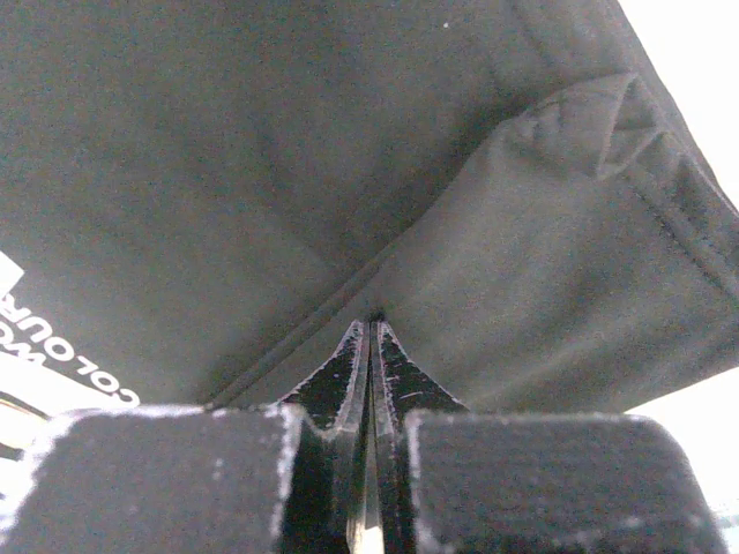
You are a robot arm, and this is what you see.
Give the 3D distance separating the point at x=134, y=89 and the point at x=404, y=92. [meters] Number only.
0.087

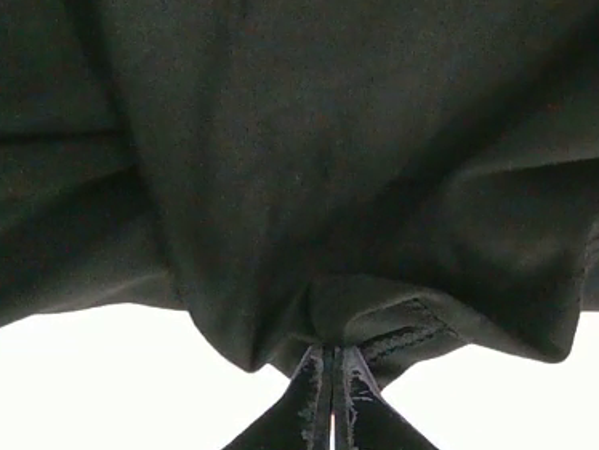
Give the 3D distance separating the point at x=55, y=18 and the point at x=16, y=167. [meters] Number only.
0.027

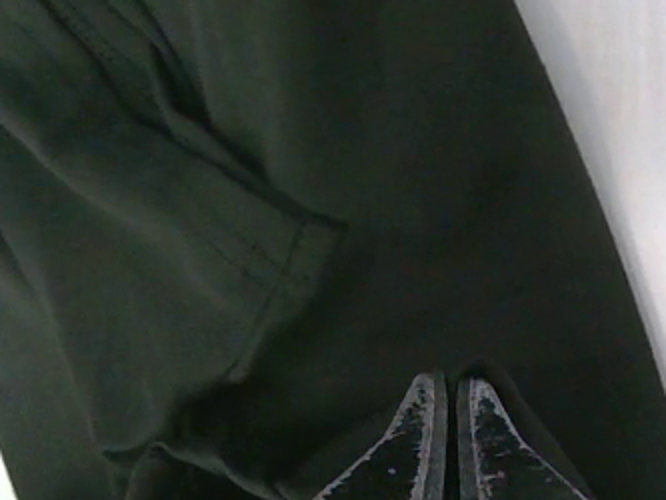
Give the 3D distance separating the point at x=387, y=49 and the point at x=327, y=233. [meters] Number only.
0.042

